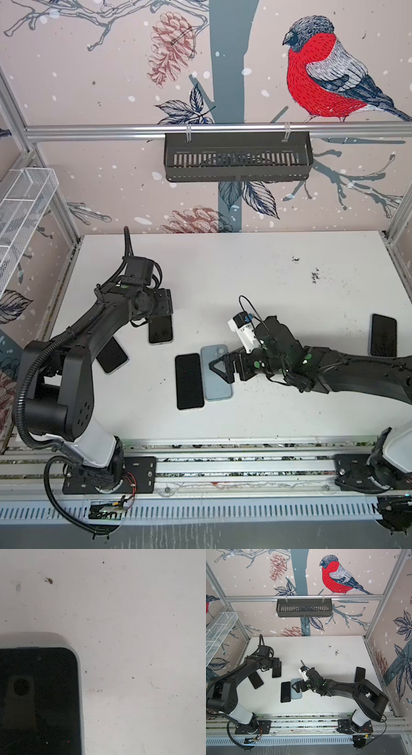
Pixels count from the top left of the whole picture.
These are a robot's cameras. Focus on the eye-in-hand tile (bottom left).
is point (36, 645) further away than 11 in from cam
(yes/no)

No

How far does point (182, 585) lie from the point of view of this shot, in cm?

23.0 cm

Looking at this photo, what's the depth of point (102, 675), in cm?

19.3 cm

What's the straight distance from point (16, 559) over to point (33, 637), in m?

0.055 m

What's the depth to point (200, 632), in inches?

9.0 in

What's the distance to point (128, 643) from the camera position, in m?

0.205 m

